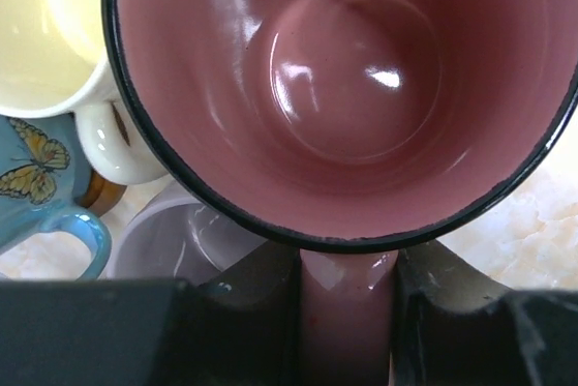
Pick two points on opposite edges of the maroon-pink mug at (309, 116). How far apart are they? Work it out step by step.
True size ≈ 7.8 cm
Endpoints: (132, 116), (570, 116)
Size in pixels = 570 − 132 = 438 px
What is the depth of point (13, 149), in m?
0.214
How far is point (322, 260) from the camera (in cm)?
9.1
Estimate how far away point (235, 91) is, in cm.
12.0
